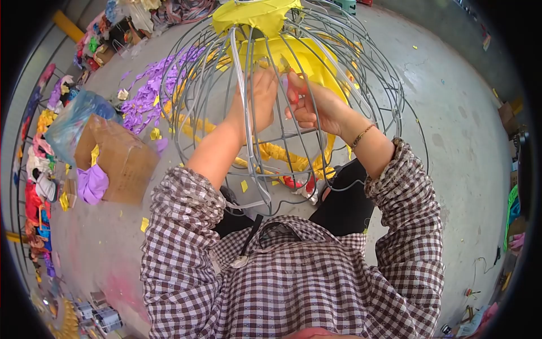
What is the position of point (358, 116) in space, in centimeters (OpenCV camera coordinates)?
(15.4, -9.8, 24.4)

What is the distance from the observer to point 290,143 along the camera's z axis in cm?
101.9

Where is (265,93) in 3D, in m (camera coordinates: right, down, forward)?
(0.001, -0.150, 0.291)

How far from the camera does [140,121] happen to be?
4.358 feet

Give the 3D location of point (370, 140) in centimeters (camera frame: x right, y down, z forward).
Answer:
(16.9, -5.6, 23.9)

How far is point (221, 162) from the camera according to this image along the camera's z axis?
0.883ft

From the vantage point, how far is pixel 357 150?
0.265 metres

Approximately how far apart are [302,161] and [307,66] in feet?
0.854

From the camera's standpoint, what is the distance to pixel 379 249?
10.63 inches

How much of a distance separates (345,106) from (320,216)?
144.3 cm

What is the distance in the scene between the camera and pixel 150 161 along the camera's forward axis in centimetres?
111.3

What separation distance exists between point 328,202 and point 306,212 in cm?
67.4

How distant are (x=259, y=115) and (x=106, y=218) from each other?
161.2 cm

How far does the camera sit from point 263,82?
28.4 cm

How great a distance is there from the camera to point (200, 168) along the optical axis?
0.257m

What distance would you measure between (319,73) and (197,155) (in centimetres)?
31.7

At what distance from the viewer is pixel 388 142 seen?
0.762ft
